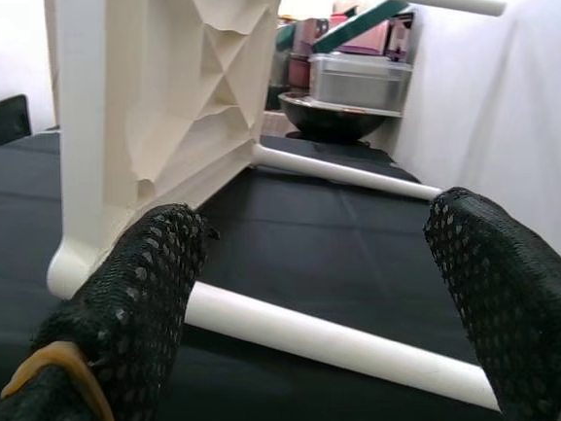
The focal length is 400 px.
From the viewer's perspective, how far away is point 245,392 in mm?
283

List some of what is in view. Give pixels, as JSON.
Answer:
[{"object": "metal bowl", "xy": [336, 113]}]

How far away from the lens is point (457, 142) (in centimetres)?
76.0

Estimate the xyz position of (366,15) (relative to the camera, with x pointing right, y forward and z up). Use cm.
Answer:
(23.2, 105.5, 52.9)

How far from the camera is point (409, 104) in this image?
1.04m

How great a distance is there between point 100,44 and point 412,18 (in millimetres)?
1059

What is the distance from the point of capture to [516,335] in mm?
65

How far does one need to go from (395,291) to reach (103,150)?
32.3cm

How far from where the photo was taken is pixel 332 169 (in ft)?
2.55

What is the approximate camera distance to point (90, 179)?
29.4cm

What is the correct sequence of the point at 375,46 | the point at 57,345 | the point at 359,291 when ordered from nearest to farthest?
the point at 57,345 < the point at 359,291 < the point at 375,46

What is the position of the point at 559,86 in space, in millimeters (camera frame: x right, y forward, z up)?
(366, 511, 163)

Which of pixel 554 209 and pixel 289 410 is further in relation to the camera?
pixel 554 209

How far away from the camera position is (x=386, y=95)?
1.12 metres

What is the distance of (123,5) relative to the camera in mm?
255

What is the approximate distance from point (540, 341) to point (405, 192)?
733 mm

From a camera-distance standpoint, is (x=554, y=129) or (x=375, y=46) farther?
(x=375, y=46)

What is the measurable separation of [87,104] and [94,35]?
46 millimetres
